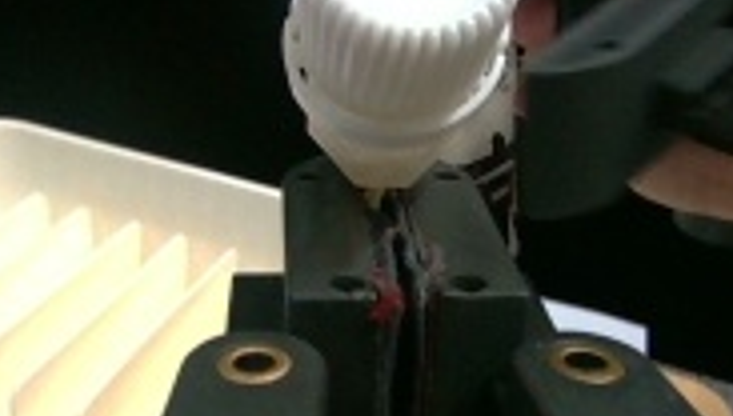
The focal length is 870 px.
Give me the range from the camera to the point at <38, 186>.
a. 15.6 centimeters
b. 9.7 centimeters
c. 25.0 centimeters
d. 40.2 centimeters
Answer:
d.
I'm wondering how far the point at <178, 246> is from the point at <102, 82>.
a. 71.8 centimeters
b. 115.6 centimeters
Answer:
a.
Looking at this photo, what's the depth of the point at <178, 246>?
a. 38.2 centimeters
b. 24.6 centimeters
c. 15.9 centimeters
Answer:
a.
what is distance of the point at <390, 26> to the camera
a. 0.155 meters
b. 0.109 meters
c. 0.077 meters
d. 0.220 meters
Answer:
c.
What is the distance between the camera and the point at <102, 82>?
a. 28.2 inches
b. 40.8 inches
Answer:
b.
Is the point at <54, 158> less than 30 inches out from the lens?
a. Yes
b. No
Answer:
a.
